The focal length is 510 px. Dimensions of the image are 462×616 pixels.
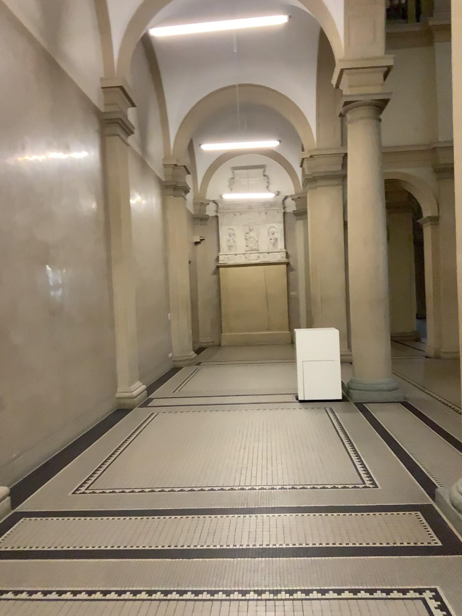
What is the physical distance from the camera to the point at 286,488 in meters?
3.93

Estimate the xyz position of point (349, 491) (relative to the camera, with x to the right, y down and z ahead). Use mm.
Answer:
(869, 1372, 3814)

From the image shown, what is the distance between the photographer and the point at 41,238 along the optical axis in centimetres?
495

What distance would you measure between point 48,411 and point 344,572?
3213 mm

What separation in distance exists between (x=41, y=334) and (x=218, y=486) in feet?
7.33

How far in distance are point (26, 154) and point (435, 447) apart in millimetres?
4613

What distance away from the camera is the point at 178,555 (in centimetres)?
299

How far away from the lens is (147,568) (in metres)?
2.87

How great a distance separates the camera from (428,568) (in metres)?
2.75

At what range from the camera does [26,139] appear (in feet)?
15.7

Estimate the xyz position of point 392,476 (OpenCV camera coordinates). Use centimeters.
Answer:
(126, 134, 404)

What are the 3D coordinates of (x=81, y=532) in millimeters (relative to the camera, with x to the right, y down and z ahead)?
(-984, 1479, 3367)

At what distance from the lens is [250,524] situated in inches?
132

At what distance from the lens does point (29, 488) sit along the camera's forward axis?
13.5ft

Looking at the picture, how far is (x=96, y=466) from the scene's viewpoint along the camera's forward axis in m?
4.58
